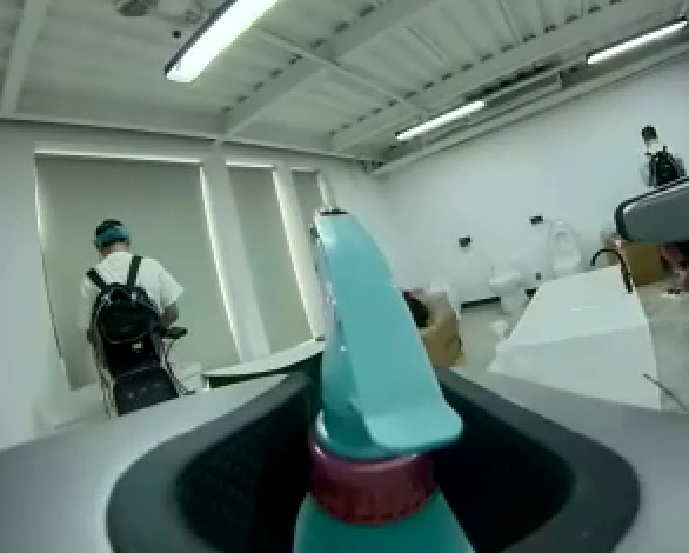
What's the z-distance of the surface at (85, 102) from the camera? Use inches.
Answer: Roughly 81.5 inches.
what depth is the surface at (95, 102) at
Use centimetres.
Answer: About 212.8 centimetres from the camera.
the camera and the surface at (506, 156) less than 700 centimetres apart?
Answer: yes
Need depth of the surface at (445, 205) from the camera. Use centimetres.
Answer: About 511.5 centimetres from the camera.
